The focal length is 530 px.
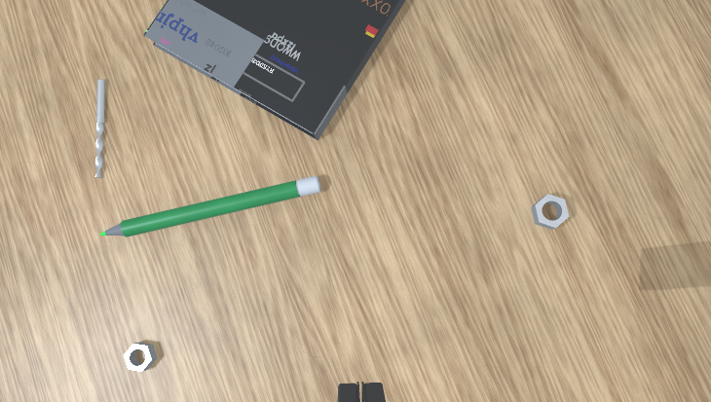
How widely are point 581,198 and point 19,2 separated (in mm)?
415

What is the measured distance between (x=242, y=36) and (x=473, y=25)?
0.158 metres

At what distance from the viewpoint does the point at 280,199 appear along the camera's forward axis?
34.7 cm

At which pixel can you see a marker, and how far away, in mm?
(215, 207), 346 mm

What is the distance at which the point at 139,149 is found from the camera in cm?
36.7

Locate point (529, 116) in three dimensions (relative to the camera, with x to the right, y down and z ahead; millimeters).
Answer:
(116, -57, 354)

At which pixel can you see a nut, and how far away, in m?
[557,204], 0.337 m

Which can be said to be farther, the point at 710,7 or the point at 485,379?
the point at 710,7

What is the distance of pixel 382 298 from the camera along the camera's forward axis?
0.341 metres

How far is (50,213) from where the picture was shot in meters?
0.364

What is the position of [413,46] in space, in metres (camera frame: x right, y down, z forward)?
(0.040, -0.106, 0.367)

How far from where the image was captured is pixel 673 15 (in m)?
0.359

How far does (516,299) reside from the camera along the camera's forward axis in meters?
0.336

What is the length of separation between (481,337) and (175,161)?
0.233m

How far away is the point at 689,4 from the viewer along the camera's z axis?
0.360m

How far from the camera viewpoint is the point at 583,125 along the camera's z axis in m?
0.351

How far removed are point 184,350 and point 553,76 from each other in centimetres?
30.3

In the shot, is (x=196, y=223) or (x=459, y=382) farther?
(x=196, y=223)
